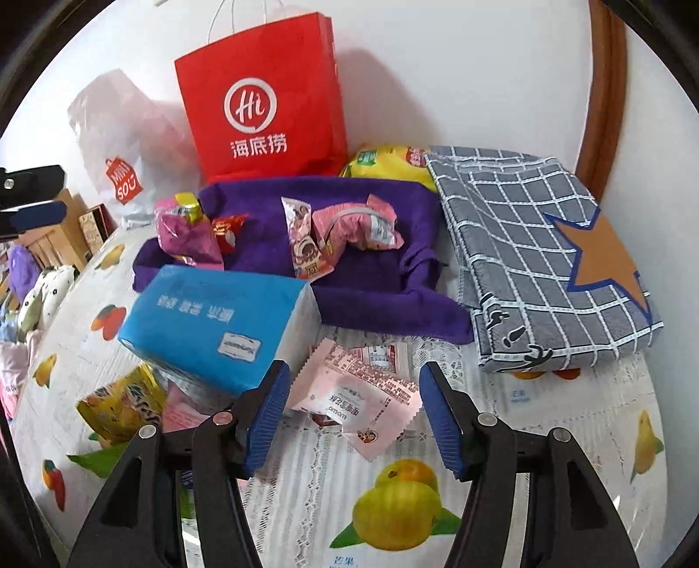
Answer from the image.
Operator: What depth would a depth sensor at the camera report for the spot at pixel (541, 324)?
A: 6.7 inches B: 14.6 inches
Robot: A
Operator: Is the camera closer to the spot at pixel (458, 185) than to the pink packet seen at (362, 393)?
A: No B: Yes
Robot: A
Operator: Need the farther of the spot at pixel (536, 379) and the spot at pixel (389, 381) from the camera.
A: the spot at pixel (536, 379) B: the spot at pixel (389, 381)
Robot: A
